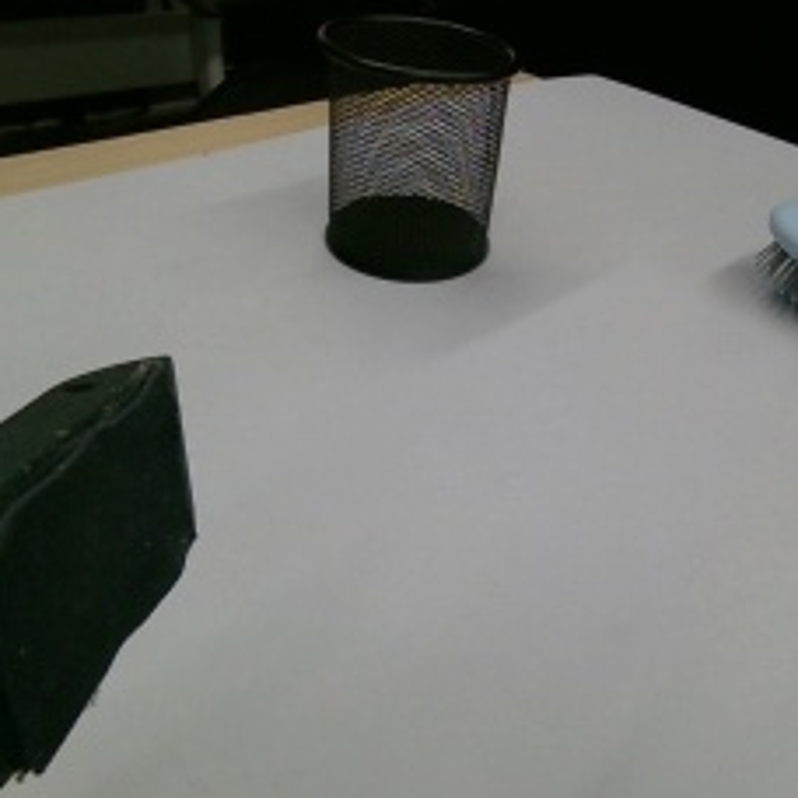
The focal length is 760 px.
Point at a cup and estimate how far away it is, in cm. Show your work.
Location: (418, 236)
Endpoints: (418, 19), (418, 281)
Apparent span = 281 - 19 = 262 px
True span: about 12.8 cm
Distance from the camera = focal length * true span / apparent span = 760 * 12.8 / 262 = 37.1 cm
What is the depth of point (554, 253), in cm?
40.5
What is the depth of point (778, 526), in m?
0.263
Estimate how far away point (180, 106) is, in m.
2.089
